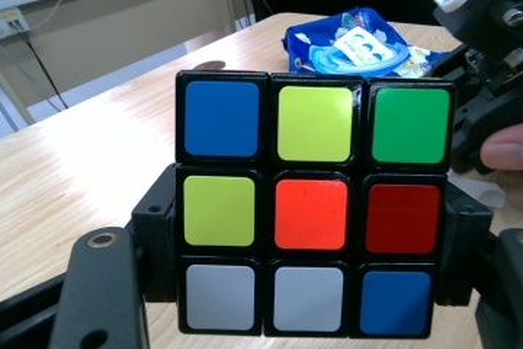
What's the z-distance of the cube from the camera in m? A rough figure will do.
0.07
